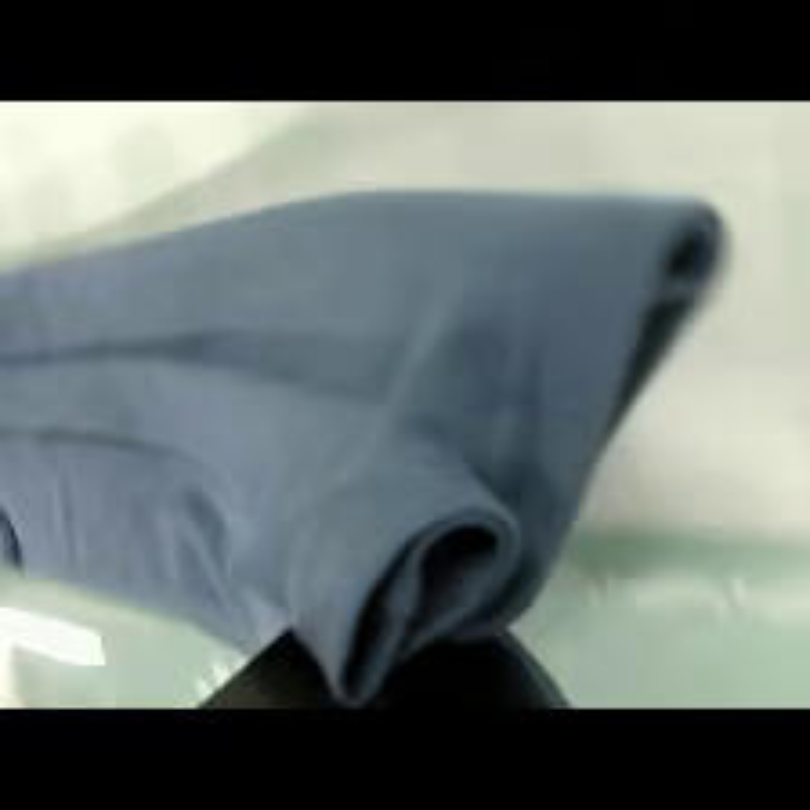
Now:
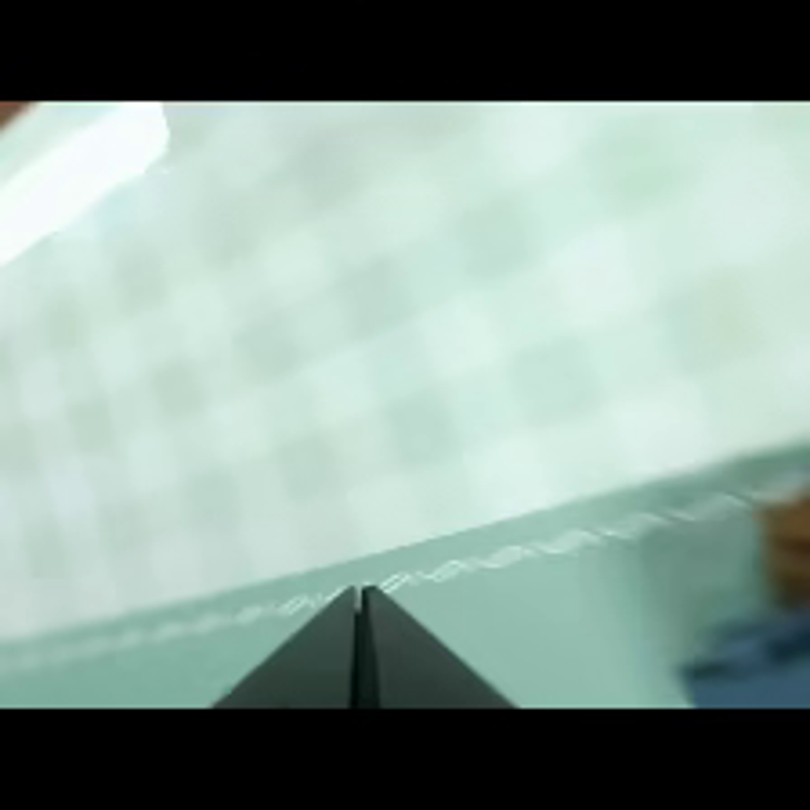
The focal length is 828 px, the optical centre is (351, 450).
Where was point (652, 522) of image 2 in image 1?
out of view
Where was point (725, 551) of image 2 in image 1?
out of view
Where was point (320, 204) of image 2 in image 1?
out of view
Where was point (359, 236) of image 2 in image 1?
out of view
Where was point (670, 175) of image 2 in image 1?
out of view
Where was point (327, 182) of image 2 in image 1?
out of view
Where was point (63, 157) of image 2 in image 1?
out of view
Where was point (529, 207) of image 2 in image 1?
out of view
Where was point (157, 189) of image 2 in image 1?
out of view
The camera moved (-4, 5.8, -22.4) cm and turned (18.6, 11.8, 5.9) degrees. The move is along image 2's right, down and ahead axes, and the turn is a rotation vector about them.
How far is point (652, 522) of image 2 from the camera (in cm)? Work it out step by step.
Match in image 1: out of view, so can't triangulate
Depth by eye ≈ 41.1 cm
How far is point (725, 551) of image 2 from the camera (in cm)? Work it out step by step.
Match in image 1: out of view, so can't triangulate
Depth by eye ≈ 39.6 cm
